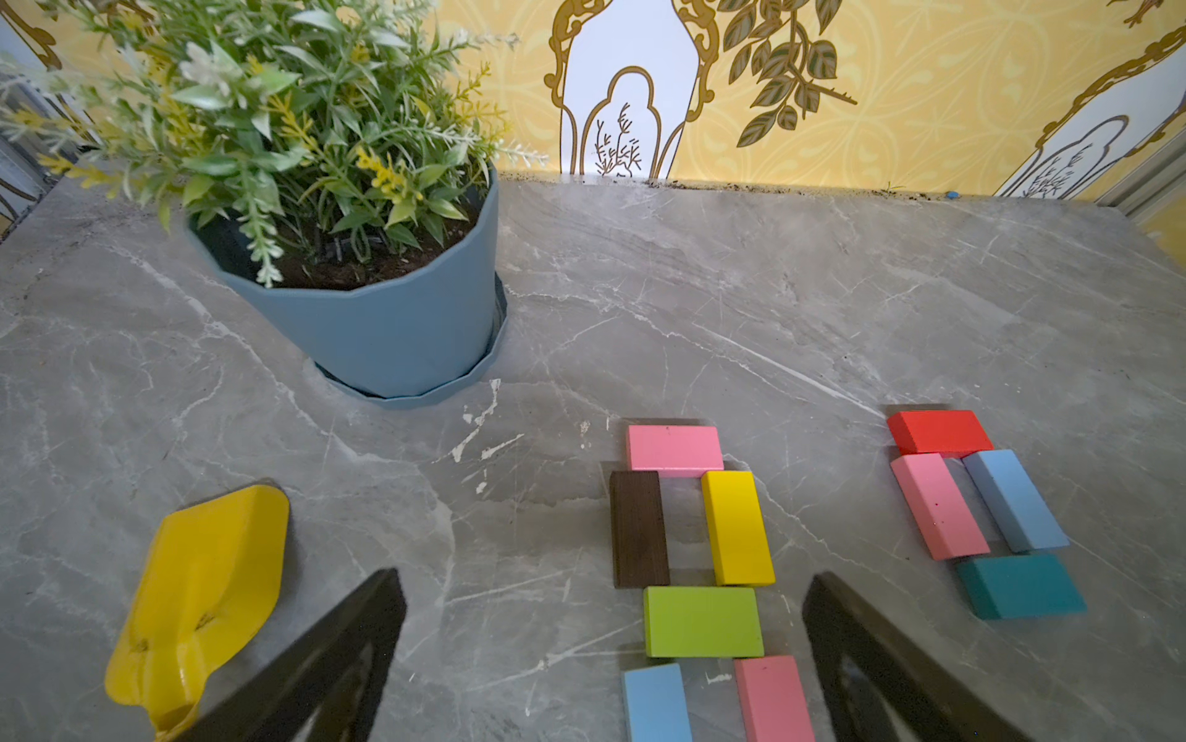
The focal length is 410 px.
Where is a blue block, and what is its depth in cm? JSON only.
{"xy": [655, 705], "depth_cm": 19.8}
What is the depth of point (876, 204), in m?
0.462
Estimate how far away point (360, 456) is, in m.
0.257
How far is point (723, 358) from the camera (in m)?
0.326
